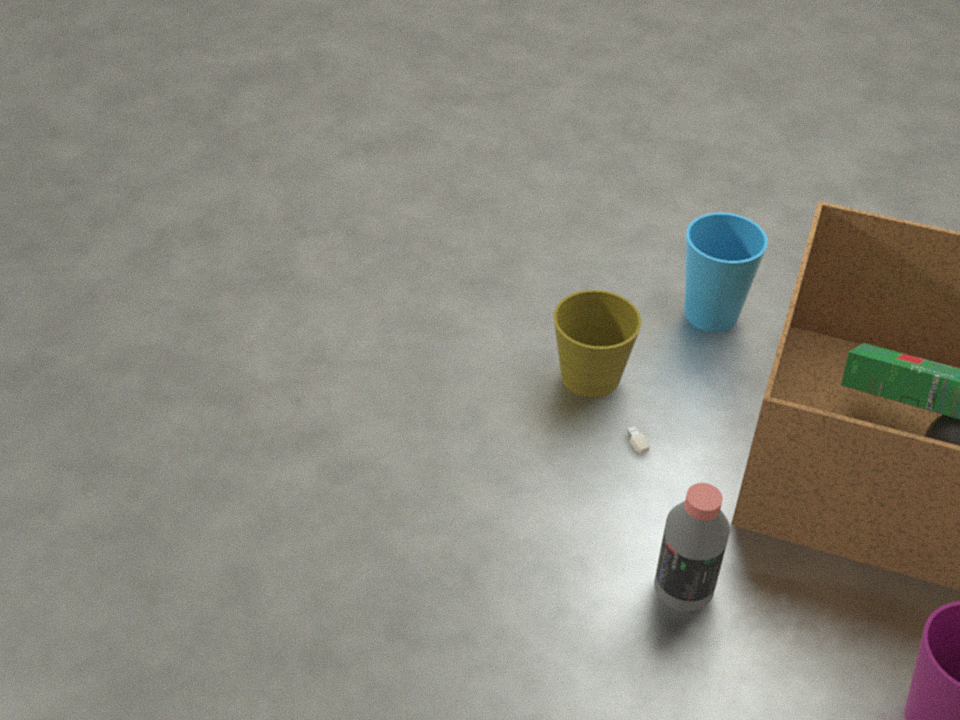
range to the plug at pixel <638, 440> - 122 centimetres
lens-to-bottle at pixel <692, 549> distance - 103 centimetres
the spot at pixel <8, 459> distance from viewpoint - 120 centimetres
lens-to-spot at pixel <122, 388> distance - 127 centimetres
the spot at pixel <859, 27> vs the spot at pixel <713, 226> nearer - the spot at pixel <713, 226>
